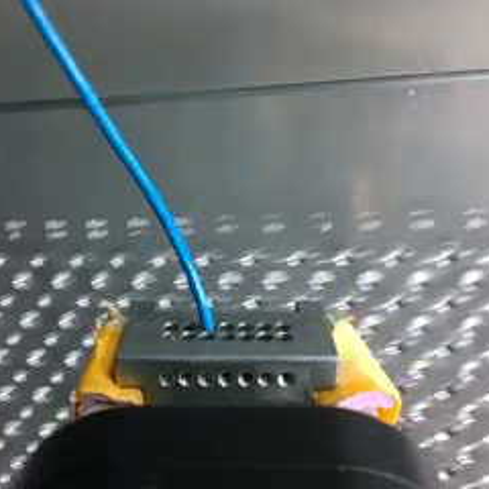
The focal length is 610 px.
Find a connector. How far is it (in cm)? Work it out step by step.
Location: (227, 343)
Edge pixels: (117, 353), (337, 353)
Size in the image = 337 - 117 = 220 px
Real size: about 4.1 cm
Depth = focal length * real size / size in the image = 610 * 4.1 / 220 = 11.4 cm
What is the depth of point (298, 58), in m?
0.238
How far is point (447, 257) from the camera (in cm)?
24.8
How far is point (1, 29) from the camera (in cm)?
26.0
